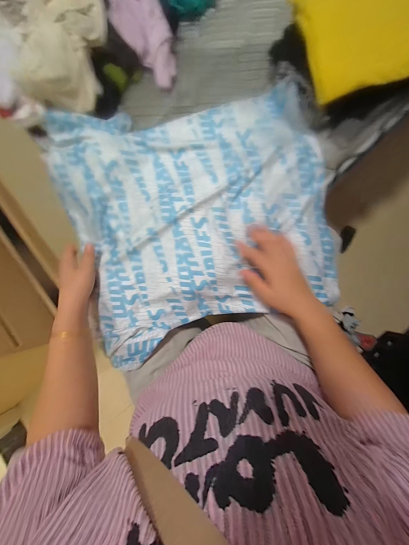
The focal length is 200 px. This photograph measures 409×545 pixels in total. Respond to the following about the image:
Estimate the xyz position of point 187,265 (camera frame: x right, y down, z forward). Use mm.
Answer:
(-36, -15, 418)

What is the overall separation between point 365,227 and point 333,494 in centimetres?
143.4

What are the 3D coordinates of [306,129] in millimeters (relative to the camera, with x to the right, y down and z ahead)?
(204, -286, 407)

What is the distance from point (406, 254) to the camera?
1018 millimetres

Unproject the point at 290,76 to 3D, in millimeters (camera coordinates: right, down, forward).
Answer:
(159, -364, 376)

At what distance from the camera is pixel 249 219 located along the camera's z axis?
0.41 meters

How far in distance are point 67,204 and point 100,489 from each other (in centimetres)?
48.6

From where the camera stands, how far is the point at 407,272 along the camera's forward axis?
1017 millimetres

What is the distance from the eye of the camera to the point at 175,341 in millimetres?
453

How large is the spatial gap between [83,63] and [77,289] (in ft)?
1.45

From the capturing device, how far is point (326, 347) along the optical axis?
1.102 feet

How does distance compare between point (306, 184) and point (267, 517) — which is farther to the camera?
point (306, 184)

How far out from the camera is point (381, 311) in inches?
45.84

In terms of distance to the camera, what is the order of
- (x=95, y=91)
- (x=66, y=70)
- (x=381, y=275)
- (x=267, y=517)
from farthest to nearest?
(x=381, y=275), (x=95, y=91), (x=66, y=70), (x=267, y=517)

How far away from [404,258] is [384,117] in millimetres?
942

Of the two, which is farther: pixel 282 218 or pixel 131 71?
pixel 131 71

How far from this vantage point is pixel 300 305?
0.34 meters

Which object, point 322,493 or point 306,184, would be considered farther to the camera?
point 306,184

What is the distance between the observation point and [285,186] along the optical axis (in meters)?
0.41

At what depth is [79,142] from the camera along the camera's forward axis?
1.357 ft

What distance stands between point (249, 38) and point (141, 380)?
2.685 ft

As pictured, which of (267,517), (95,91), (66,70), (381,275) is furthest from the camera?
(381,275)

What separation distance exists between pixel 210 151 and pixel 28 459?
583 millimetres
